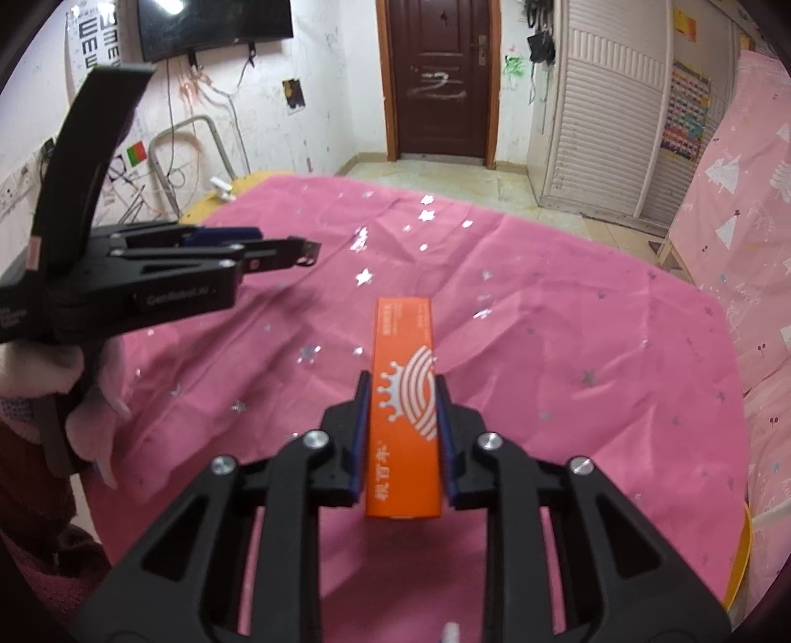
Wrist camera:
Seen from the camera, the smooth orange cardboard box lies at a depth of 0.082 meters.
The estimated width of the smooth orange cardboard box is 0.021 meters.
